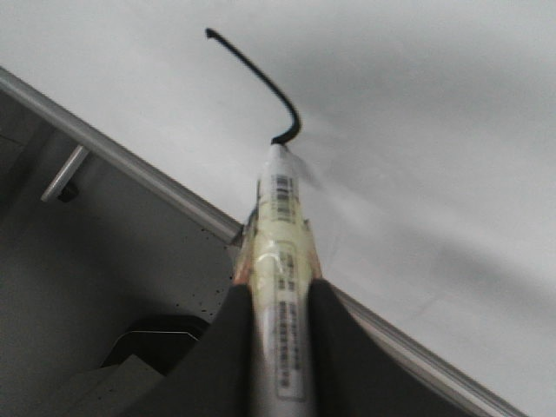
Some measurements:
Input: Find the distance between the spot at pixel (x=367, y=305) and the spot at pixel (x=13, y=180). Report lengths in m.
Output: Straight line: 1.209 m.
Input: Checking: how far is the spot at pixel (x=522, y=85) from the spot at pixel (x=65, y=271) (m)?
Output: Around 1.229 m.
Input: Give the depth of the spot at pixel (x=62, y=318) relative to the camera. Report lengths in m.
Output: Maybe 1.116 m.
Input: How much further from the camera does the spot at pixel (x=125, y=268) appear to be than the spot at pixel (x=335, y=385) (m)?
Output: The gap is 1.041 m.
